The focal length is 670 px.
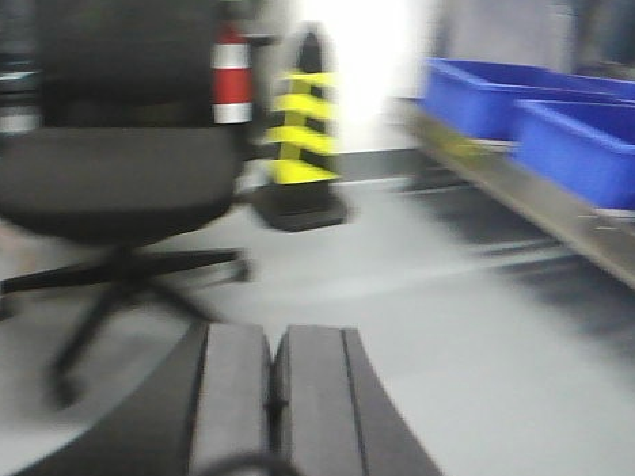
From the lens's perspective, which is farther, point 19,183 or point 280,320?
point 280,320

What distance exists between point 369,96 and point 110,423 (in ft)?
7.351

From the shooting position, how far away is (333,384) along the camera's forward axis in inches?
4.10

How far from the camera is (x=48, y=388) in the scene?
1.393 metres

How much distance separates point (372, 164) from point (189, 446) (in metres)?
2.404

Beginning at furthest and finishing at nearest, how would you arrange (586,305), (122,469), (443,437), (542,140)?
(586,305) > (542,140) > (443,437) > (122,469)

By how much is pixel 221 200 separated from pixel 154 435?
1.193 m

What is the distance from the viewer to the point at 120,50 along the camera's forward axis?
5.277 feet

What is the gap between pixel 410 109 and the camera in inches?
83.22

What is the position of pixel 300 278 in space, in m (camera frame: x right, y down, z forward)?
(-0.046, 0.112, 1.895)

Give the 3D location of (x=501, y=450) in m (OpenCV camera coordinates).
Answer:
(0.351, 0.410, 1.368)

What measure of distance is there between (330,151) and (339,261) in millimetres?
350

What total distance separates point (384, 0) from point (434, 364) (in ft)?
3.916

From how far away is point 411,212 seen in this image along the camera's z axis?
2354 millimetres

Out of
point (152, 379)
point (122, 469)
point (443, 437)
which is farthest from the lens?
point (443, 437)

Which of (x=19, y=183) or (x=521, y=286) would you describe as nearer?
(x=19, y=183)

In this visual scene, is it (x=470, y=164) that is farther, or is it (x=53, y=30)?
(x=470, y=164)

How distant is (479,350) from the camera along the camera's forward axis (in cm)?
166.2

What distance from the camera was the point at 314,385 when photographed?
10.3 cm

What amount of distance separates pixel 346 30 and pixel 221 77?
26.28 inches

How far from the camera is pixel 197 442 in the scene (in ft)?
0.291

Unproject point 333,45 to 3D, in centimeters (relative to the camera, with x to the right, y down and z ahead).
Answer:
(5.0, -61.3, 217.0)

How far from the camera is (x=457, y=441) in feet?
4.531
